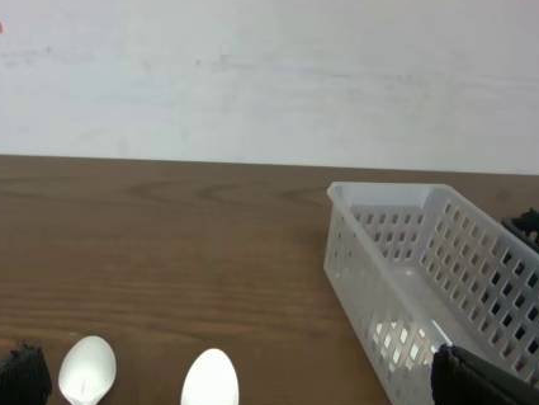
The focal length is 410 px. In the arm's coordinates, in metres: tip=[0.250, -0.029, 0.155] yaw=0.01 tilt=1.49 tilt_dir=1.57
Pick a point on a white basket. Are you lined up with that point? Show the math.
White basket: pixel (436, 298)
Going straight down, the gripper lands: below the image
Offset right in the image ≈ 0.212 m
Offset up in the image ≈ 0.239 m
Image right, in the arm's axes = (cos(yaw), sin(yaw)) = (cos(0.01), sin(0.01)) = (1.000, 0.010)
Image up, in the arm's axes = (-sin(yaw), cos(yaw)) = (-0.010, 1.000)
Move = offset right * image right + offset up * image up = 0.212 * (1.000, 0.010) + 0.239 * (-0.010, 1.000) = (0.210, 0.241) m
Goal = tip + move = (0.250, -0.029) + (0.210, 0.241) = (0.460, 0.212) m
Distance to move = sqrt(0.210^2 + 0.241^2) = 0.320 m
Lined up (within 0.02 m)? 0.320 >= 0.02, so no
